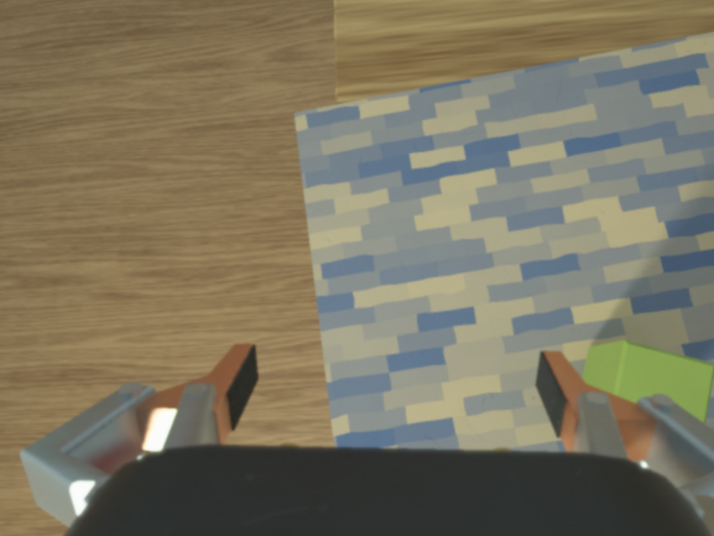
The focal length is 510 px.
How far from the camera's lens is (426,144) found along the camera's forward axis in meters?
0.311

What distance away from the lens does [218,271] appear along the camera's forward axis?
1206mm

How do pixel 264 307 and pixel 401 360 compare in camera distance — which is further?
pixel 264 307

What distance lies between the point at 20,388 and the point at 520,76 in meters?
1.330

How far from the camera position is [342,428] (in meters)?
0.285

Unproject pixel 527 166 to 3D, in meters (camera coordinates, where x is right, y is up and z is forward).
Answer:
(0.102, 0.061, 0.296)

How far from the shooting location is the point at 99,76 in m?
1.378

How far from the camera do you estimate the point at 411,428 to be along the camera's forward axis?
0.278 m

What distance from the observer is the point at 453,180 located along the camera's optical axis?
30.3cm

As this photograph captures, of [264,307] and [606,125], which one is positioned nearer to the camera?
[606,125]

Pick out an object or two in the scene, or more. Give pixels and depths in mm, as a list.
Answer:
- block (650, 374): 206 mm

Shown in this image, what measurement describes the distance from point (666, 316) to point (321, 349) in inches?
35.74

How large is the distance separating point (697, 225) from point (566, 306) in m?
0.088

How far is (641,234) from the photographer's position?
0.276 metres

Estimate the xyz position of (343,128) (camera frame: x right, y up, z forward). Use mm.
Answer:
(-8, 88, 323)

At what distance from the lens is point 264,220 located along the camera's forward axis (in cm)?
121.2

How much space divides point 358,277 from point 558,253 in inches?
4.61

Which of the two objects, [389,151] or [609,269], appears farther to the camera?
[389,151]
